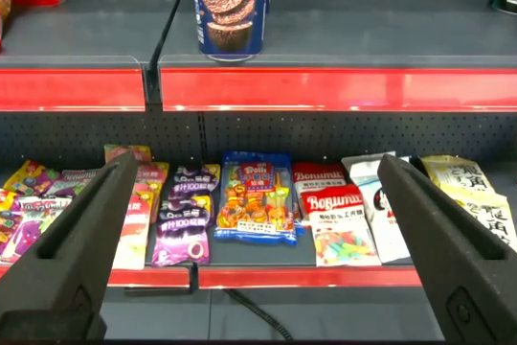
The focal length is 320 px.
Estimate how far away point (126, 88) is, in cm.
30.4
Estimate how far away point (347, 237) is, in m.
0.624
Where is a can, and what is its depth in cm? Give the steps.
Position in the image: (229, 18)
Edges: (197, 30), (263, 30)
Apparent size = 263 - 197 = 66 px
Physical size ~ 6.2 cm
Depth = focal length * physical size / apparent size = 320 * 6.2 / 66 = 30.1 cm
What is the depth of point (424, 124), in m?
0.735
